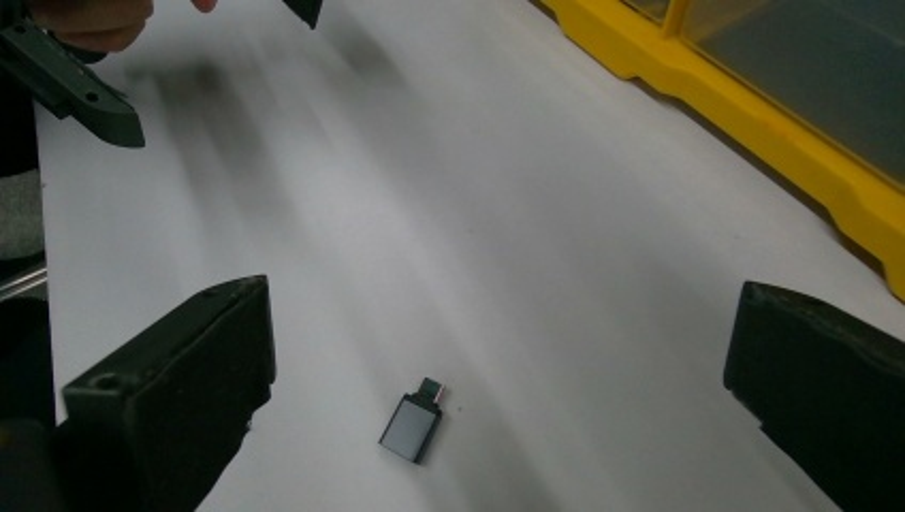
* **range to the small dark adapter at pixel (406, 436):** 15.2cm
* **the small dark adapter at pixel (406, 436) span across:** 1.4cm
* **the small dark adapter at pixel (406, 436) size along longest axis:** 2.5cm
